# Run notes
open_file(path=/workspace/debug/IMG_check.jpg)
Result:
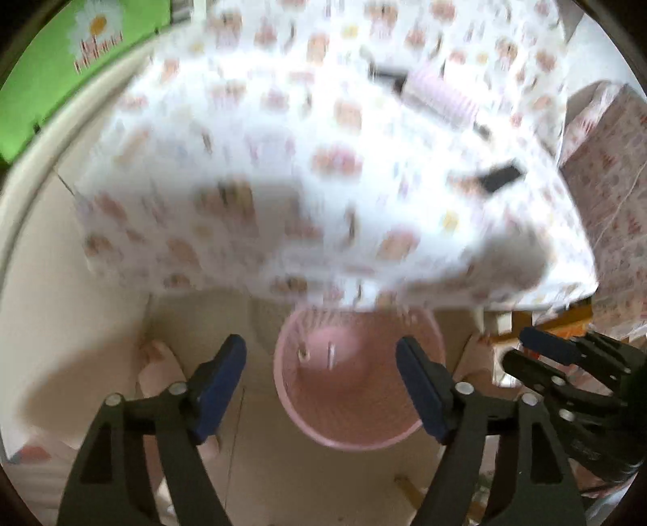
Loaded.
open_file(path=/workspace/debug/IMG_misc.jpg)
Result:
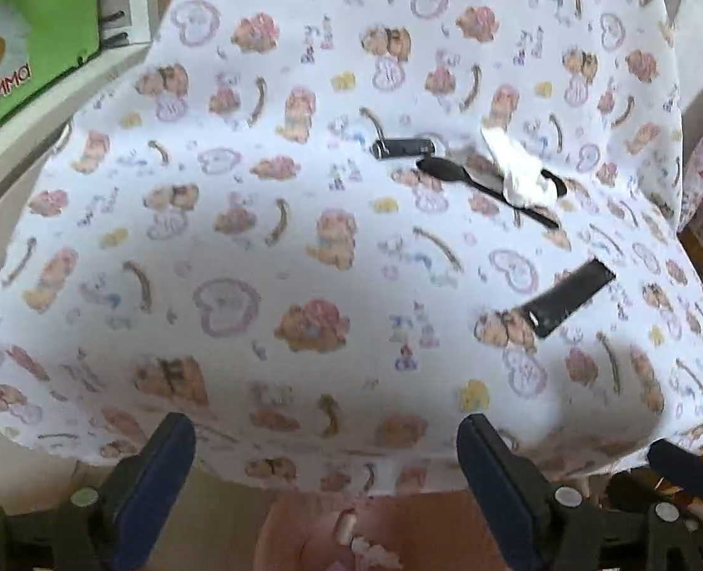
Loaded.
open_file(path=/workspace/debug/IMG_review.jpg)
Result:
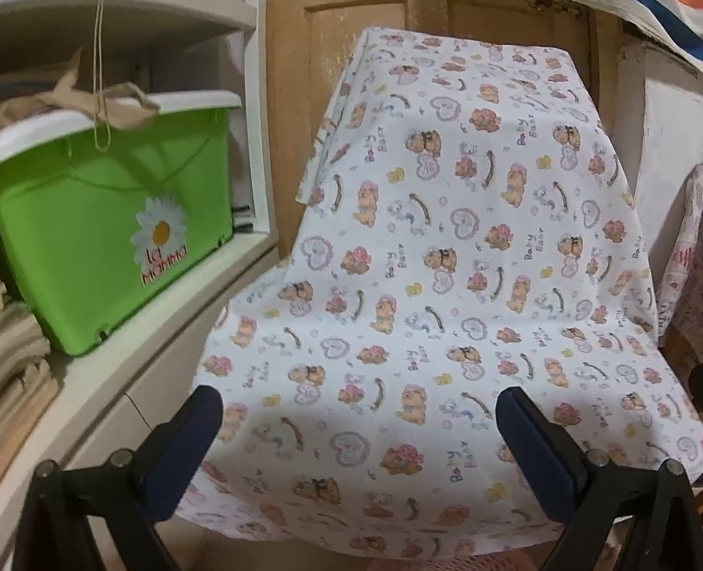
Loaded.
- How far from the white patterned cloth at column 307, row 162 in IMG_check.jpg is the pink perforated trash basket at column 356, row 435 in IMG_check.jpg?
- The straight-line distance between the pink perforated trash basket at column 356, row 435 in IMG_check.jpg and the white patterned cloth at column 307, row 162 in IMG_check.jpg is 343 mm.
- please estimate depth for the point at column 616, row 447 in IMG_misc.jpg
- Relative to the camera, the point at column 616, row 447 in IMG_misc.jpg sits at a depth of 182 mm.
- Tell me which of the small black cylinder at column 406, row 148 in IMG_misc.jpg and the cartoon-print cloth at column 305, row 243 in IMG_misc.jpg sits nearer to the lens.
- Looking at the small black cylinder at column 406, row 148 in IMG_misc.jpg and the cartoon-print cloth at column 305, row 243 in IMG_misc.jpg, what sits nearer the lens is the cartoon-print cloth.
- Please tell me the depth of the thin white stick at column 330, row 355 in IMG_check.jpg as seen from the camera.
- The distance from the camera to the thin white stick at column 330, row 355 in IMG_check.jpg comes out to 492 mm.
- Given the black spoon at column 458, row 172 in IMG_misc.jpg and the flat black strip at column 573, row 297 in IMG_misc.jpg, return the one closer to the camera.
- Looking at the black spoon at column 458, row 172 in IMG_misc.jpg and the flat black strip at column 573, row 297 in IMG_misc.jpg, what sits nearer the lens is the flat black strip.
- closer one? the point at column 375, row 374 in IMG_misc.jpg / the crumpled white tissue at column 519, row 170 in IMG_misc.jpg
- Of the point at column 375, row 374 in IMG_misc.jpg and the crumpled white tissue at column 519, row 170 in IMG_misc.jpg, the camera is closer to the point at column 375, row 374 in IMG_misc.jpg.
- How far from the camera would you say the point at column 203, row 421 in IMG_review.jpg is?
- The photo places the point at column 203, row 421 in IMG_review.jpg at a depth of 88 mm.
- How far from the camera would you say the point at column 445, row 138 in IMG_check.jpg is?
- The range from the camera to the point at column 445, row 138 in IMG_check.jpg is 179 mm.
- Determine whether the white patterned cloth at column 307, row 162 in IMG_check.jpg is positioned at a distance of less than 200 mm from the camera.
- yes
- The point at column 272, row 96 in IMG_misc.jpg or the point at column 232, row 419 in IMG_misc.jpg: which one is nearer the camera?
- Checking the point at column 272, row 96 in IMG_misc.jpg against the point at column 232, row 419 in IMG_misc.jpg, the one with less depth is the point at column 232, row 419 in IMG_misc.jpg.
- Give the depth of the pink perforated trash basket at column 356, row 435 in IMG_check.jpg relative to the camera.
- From where the picture was taken, the pink perforated trash basket at column 356, row 435 in IMG_check.jpg is about 298 mm away.
